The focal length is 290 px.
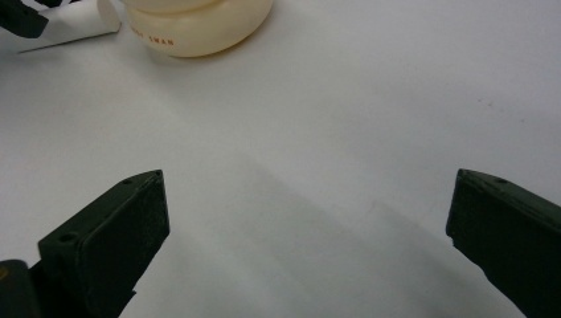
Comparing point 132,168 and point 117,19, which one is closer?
point 132,168

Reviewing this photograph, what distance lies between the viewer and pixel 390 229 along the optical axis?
0.395 ft

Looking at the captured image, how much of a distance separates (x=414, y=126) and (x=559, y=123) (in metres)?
0.062

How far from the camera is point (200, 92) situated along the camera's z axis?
178mm

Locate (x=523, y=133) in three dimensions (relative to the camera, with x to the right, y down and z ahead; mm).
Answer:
(113, -12, 132)

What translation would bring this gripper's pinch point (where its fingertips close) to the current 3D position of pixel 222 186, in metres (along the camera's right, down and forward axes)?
(-0.037, 0.007, 0.030)

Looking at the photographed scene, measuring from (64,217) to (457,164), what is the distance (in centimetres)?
19.5

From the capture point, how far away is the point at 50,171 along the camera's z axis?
165mm

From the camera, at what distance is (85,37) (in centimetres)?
22.3

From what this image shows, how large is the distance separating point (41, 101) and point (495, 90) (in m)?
0.280

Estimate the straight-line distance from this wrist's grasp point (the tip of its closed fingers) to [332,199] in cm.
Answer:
2.7

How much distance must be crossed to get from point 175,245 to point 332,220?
0.072m

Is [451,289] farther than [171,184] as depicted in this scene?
No

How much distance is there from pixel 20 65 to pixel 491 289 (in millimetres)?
326

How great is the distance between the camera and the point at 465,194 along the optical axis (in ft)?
0.252

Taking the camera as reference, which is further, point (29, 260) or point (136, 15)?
point (136, 15)

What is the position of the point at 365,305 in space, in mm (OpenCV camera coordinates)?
(32, 55, 108)

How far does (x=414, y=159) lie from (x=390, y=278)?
5.5cm

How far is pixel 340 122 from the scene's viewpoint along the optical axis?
151 mm

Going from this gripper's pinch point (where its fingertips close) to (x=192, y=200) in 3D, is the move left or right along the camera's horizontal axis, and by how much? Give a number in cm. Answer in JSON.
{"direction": "left", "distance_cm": 5.2}

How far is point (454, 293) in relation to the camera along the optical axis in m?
0.106

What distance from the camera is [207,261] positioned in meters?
0.125

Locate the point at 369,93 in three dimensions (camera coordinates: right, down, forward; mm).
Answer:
(49, -36, 157)

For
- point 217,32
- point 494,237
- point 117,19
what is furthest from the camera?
point 117,19

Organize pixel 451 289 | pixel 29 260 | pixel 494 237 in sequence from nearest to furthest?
pixel 494 237
pixel 451 289
pixel 29 260

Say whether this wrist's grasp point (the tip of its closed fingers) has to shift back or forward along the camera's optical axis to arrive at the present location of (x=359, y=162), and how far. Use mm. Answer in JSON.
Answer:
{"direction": "forward", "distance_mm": 26}

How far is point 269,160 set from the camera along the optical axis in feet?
0.478
